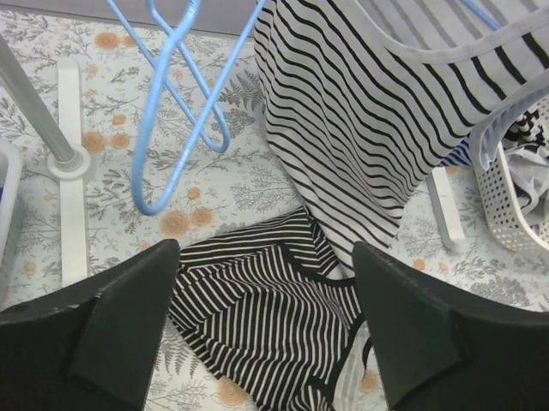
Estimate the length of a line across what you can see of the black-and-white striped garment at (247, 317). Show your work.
Physical size ≈ 23.5 cm
Opposite edges: (177, 293), (348, 352)
Apparent size = √((348 - 177)² + (352 - 293)²) = 181 px
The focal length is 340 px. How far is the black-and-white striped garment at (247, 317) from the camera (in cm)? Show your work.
Depth = focal length · physical size / apparent size = 340 · 23.5 / 181 = 44.1 cm
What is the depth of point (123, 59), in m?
0.57
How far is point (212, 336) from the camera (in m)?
0.41
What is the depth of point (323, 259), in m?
0.50
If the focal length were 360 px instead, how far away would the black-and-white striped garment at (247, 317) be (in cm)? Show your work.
Depth = focal length · physical size / apparent size = 360 · 23.5 / 181 = 46.7 cm
